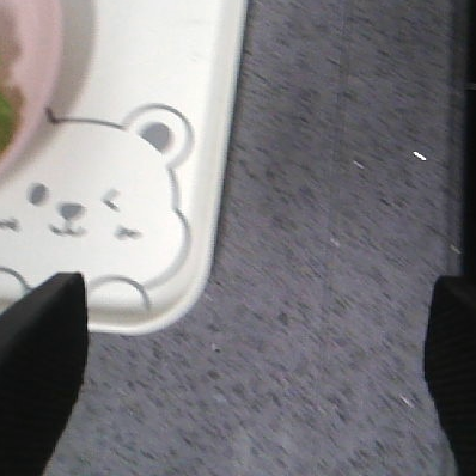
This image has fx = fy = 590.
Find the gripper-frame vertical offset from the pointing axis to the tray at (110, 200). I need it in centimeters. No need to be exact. 5 down
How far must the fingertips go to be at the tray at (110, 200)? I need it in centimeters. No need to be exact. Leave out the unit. 18
